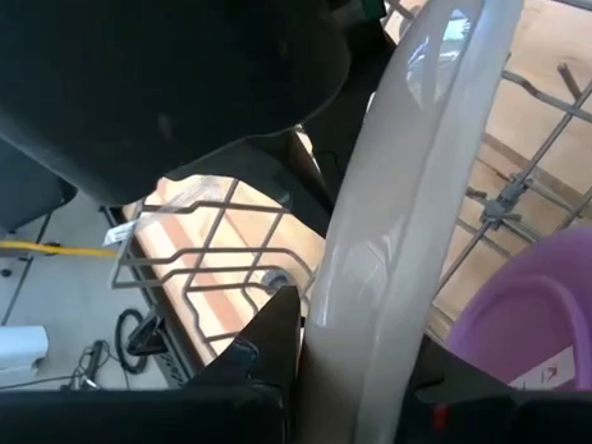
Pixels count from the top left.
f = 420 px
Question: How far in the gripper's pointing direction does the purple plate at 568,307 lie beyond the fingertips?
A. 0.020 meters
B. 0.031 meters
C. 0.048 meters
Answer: B

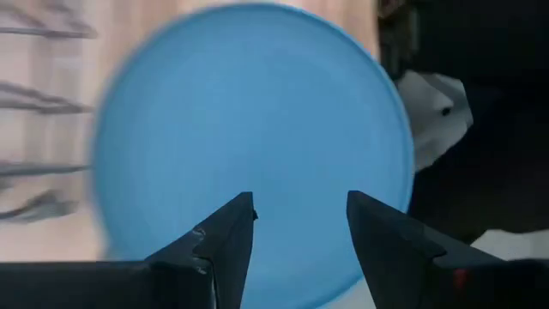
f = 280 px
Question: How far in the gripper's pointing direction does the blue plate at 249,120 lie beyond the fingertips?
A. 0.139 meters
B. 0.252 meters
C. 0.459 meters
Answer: A

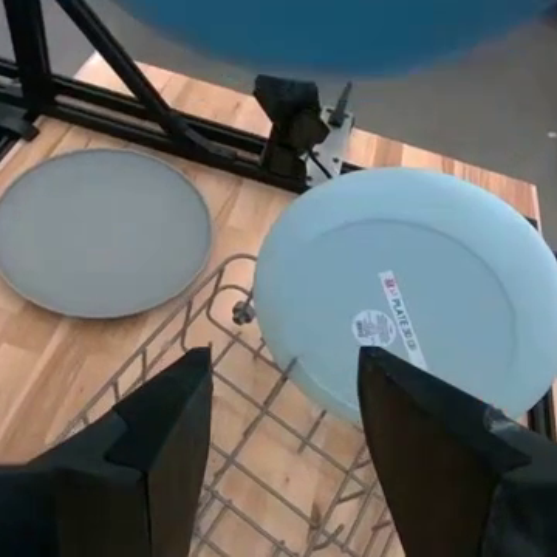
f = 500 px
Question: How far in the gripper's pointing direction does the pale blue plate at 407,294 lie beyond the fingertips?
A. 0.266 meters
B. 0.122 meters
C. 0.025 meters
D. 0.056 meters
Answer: A

